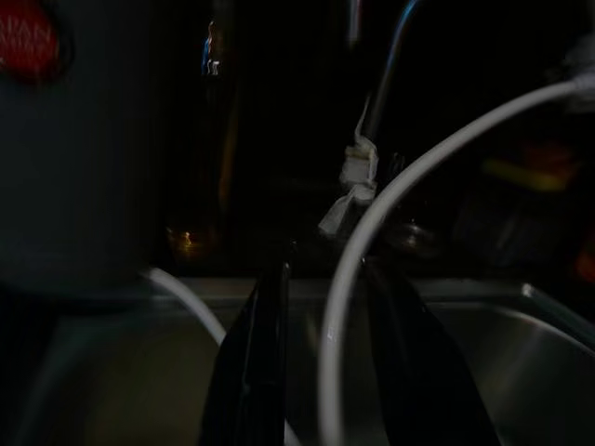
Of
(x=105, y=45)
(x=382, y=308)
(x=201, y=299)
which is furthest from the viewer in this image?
(x=201, y=299)

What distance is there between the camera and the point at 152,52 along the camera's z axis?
0.717 ft

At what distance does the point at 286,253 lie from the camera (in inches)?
15.41

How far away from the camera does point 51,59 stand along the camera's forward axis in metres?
0.193

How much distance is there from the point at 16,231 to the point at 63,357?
0.278 ft

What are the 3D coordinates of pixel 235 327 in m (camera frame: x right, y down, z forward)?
(-0.013, 0.024, 0.083)

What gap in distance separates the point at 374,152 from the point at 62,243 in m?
0.276

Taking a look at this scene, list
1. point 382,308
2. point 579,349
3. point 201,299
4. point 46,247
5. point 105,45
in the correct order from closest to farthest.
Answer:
1. point 382,308
2. point 105,45
3. point 46,247
4. point 201,299
5. point 579,349

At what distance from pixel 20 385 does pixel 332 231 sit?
0.266m

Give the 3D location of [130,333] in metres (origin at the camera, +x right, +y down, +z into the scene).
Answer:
(-0.124, 0.088, 0.284)

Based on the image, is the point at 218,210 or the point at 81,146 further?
the point at 218,210

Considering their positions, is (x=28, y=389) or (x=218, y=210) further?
(x=218, y=210)

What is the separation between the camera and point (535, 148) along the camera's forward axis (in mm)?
448

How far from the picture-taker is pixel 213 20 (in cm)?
26.8

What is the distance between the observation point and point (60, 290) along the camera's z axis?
251 mm

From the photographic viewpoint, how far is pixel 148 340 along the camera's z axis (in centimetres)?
29.1

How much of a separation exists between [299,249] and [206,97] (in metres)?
0.184

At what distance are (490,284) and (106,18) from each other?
46.4 cm

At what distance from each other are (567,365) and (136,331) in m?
0.437

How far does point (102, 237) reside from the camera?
0.248m

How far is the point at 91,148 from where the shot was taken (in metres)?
0.220

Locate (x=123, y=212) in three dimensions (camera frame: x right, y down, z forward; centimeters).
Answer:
(-11.4, -0.3, 25.1)
